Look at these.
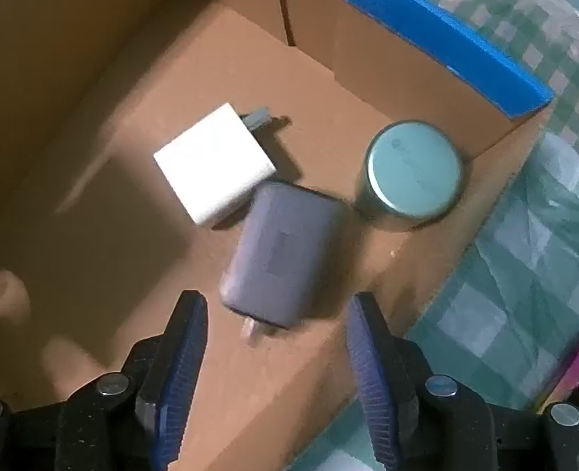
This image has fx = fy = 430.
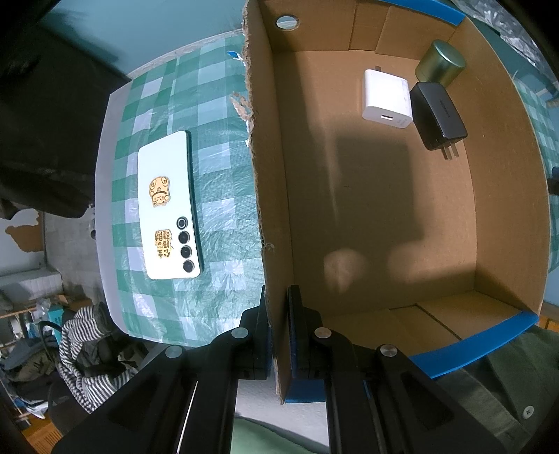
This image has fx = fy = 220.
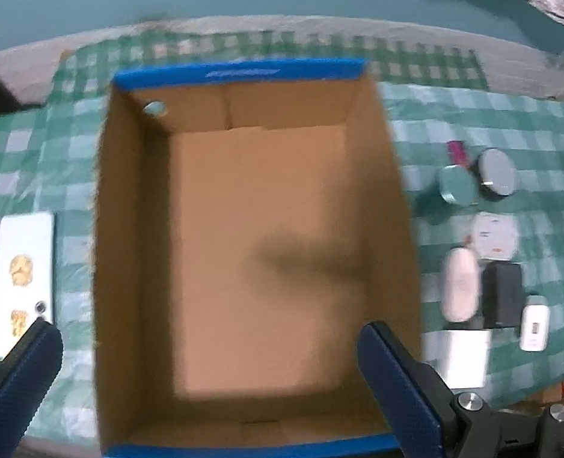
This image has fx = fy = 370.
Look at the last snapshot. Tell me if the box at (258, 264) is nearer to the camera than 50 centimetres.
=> yes
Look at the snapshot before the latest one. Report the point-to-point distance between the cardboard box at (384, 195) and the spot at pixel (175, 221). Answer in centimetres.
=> 20.9
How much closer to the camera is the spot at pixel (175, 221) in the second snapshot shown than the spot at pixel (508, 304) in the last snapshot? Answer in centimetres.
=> 12.4
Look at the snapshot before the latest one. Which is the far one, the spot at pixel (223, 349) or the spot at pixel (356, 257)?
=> spot at pixel (356, 257)
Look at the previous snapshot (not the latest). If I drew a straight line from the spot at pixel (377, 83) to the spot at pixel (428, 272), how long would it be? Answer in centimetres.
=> 19.4
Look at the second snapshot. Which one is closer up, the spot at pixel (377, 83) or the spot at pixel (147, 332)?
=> spot at pixel (377, 83)
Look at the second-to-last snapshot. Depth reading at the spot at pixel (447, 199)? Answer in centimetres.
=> 17.2
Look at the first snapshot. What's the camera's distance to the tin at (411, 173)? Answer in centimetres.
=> 17.2
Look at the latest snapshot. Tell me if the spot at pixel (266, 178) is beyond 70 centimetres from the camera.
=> no
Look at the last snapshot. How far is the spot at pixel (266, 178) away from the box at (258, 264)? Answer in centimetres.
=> 8.8
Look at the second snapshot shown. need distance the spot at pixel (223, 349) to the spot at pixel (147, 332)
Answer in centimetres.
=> 23.4
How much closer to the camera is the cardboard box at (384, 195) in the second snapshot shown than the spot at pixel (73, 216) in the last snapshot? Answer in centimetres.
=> 16.2
